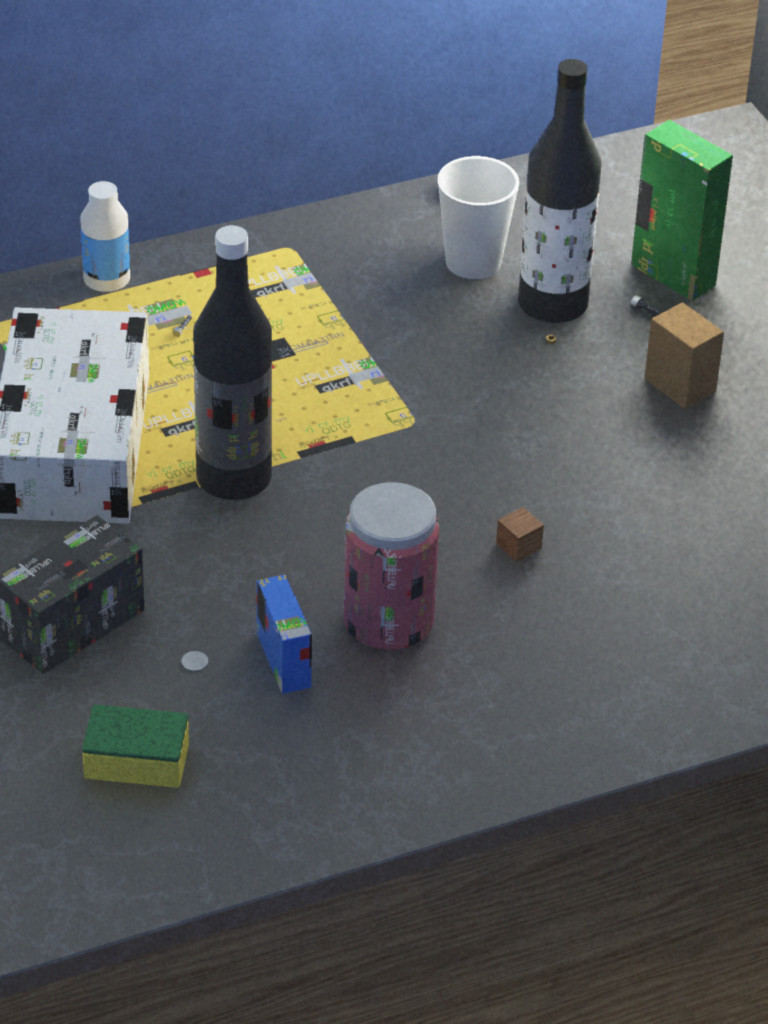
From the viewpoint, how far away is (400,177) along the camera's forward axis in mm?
3683

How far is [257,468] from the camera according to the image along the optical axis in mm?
2930

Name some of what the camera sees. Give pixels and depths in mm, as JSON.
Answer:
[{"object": "box", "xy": [72, 414], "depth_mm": 2906}, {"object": "jar", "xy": [390, 566], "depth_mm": 2718}]

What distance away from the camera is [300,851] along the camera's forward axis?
2614 millimetres

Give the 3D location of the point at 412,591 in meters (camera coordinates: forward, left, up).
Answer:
(2.746, -0.026, -0.074)

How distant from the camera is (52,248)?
3538 millimetres

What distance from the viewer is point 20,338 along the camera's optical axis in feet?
9.809

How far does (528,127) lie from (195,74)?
0.477 m

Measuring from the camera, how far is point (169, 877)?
2.588 meters

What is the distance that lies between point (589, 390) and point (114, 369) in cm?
50.0

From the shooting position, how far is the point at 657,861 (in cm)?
341.2

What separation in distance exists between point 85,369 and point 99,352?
0.029 metres

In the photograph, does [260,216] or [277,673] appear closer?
[277,673]

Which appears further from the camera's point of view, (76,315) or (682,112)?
(682,112)

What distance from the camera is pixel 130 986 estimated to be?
326.0cm

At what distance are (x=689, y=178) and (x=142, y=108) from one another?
707 mm

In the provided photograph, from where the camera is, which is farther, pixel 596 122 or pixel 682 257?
pixel 596 122

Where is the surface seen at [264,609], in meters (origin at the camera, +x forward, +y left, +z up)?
(2.754, 0.111, -0.091)
